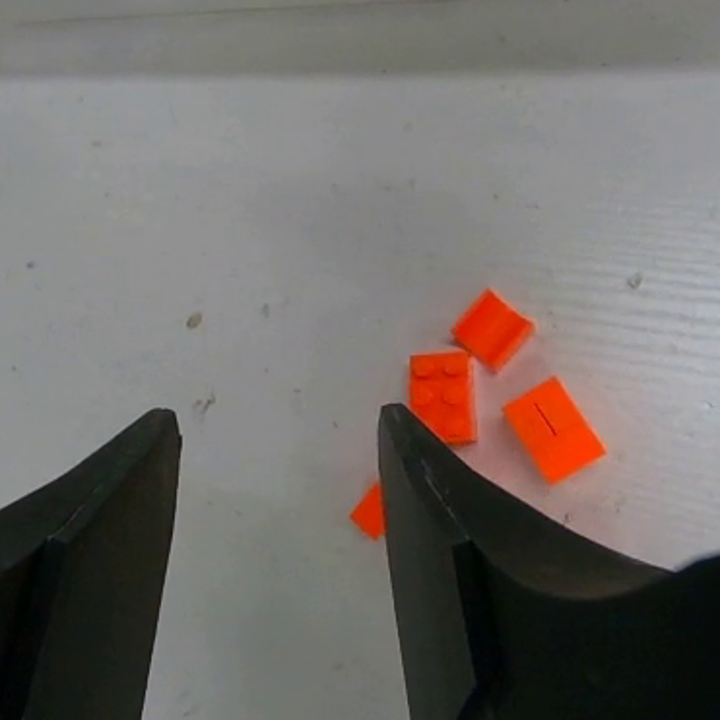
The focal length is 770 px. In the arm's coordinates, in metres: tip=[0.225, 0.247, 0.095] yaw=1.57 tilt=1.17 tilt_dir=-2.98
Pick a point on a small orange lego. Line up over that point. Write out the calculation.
Small orange lego: at (548, 424)
Spot straight below the gripper: (381, 455)
Gap right in the picture ≈ 0.047 m
Gap up in the picture ≈ 0.004 m
Picture right, in the arm's axes = (cos(yaw), sin(yaw)) = (cos(1.57), sin(1.57)) = (0.001, 1.000)
Picture up, in the arm's axes = (-sin(yaw), cos(yaw)) = (-1.000, 0.001)
Move = gap right × picture right + gap up × picture up = 0.047 × (0.001, 1.000) + 0.004 × (-1.000, 0.001) = (-0.004, 0.047) m
New position = tip + move = (0.225, 0.247) + (-0.004, 0.047) = (0.221, 0.294) m
Distance to move = √((-0.004)² + 0.047²) = 0.047 m
Lined up before moving (within 0.02 m)? 0.047 ≥ 0.02, so no
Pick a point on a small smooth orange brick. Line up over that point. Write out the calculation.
Small smooth orange brick: at (441, 377)
Spot straight below the gripper: (381, 455)
Gap right in the picture ≈ 0.020 m
Gap up in the picture ≈ 0.019 m
Picture right, in the arm's axes = (cos(yaw), sin(yaw)) = (cos(1.57), sin(1.57)) = (0.001, 1.000)
Picture up, in the arm's axes = (-sin(yaw), cos(yaw)) = (-1.000, 0.001)
Move = gap right × picture right + gap up × picture up = 0.020 × (0.001, 1.000) + 0.019 × (-1.000, 0.001) = (-0.019, 0.020) m
New position = tip + move = (0.225, 0.247) + (-0.019, 0.020) = (0.206, 0.267) m
Distance to move = √((-0.019)² + 0.020²) = 0.028 m
Lined up before moving (within 0.02 m)? 0.028 ≥ 0.02, so no
